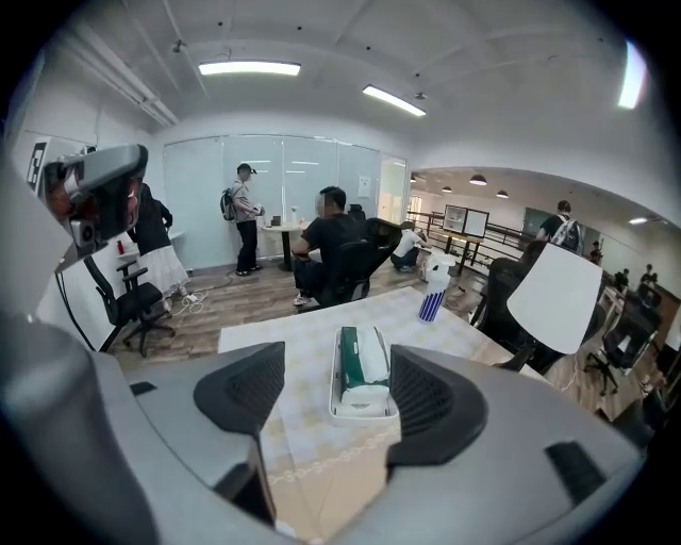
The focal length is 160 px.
Compute the norm of the vector from the pack located at (359,359) to the holder located at (365,407). A rough figure will do.
Answer: around 0.1 meters
Identify whichever of the pack located at (359,359) and pixel (335,221) lies farther from the camera.
Answer: pixel (335,221)
Work out how far pixel (328,324) is from the camera's viewpoint. A rough figure will do.
Answer: around 0.5 meters
Which one is closer to the lens, pixel (401,199) or the holder located at (365,407), in this image?
Answer: the holder located at (365,407)
what is distance of pixel (448,144) to the camera
A rough figure will do.
Answer: around 2.6 meters
Camera distance of pixel (254,195)? A rough figure will do.
Answer: around 2.5 meters
